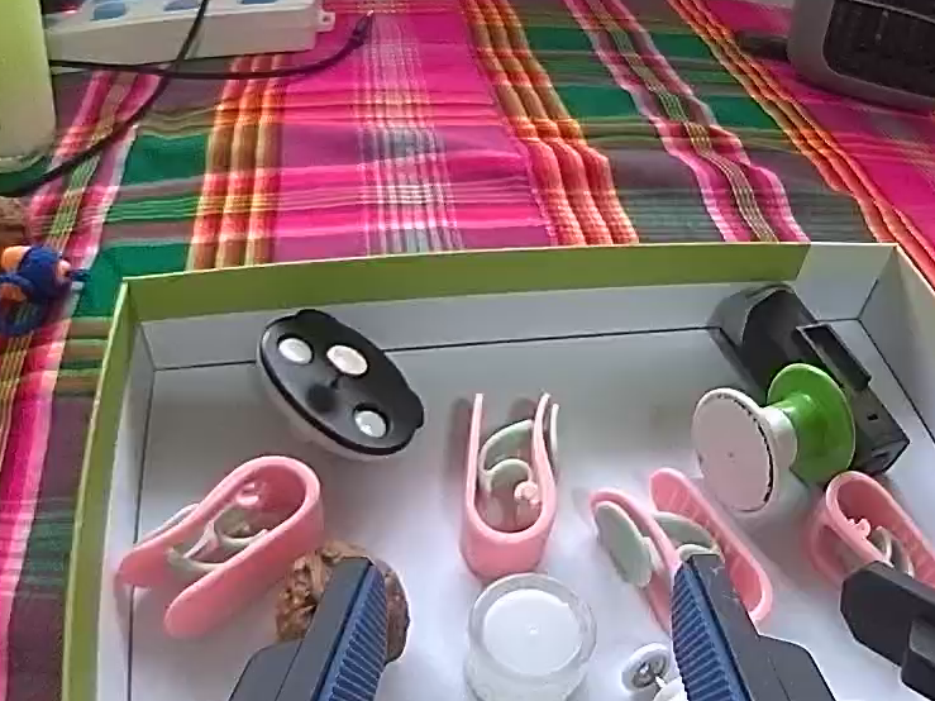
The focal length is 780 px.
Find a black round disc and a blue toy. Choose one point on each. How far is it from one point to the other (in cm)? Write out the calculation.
Black round disc: at (339, 386), depth ≈ 19.2 cm
Blue toy: at (29, 285), depth ≈ 20.9 cm
Offset in the image plane ≈ 11.4 cm
Depth offset = 20.9 − 19.2 = 1.7 cm
Total distance = √(offset in the image plane² + depth offset²) = √(11.4² + 1.7²) = 11.5 cm
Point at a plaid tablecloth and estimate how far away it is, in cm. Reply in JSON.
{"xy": [402, 127], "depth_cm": 31.9}
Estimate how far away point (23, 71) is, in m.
0.25
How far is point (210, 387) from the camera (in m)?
0.21
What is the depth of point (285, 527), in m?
0.16
